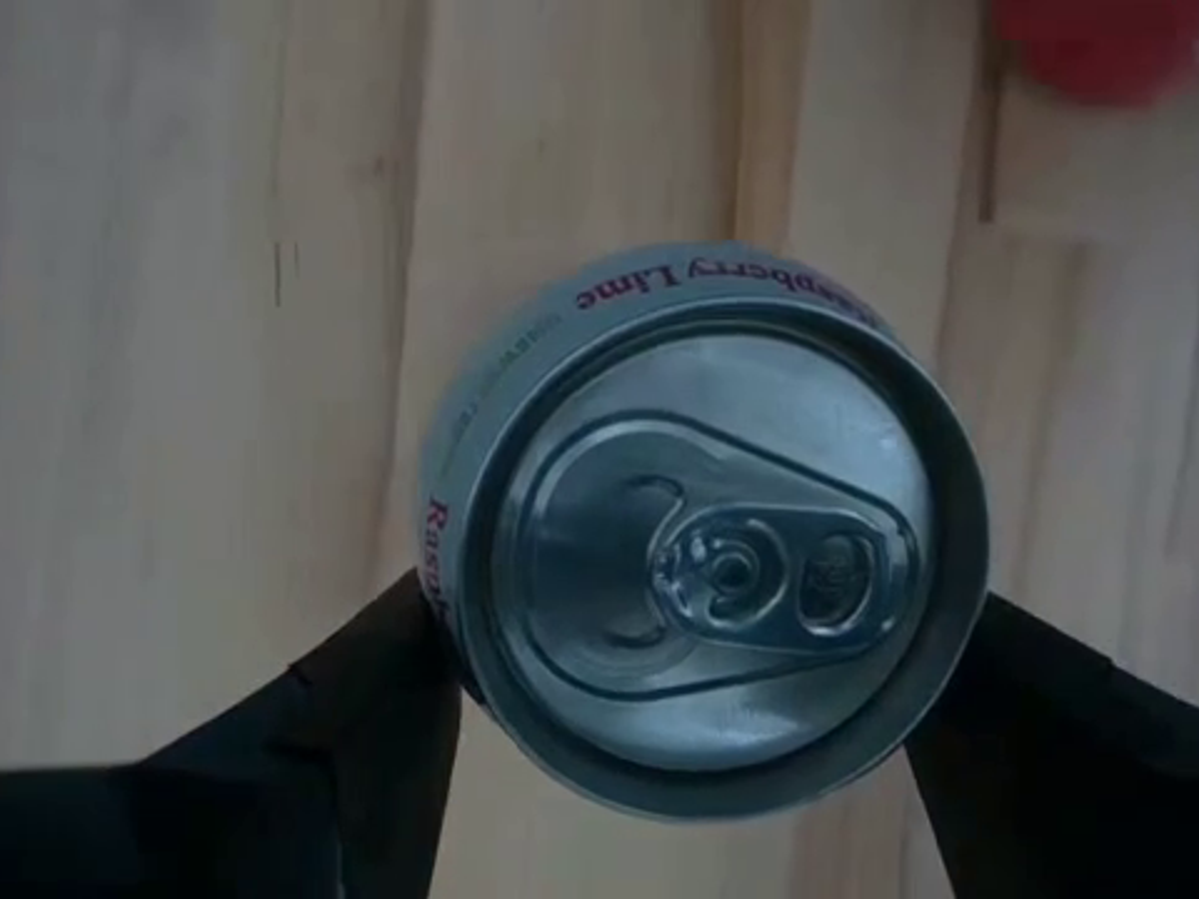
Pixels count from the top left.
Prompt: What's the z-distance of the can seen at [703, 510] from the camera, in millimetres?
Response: 79 millimetres.

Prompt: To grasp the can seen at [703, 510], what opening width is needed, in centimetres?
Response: 5.4 centimetres.

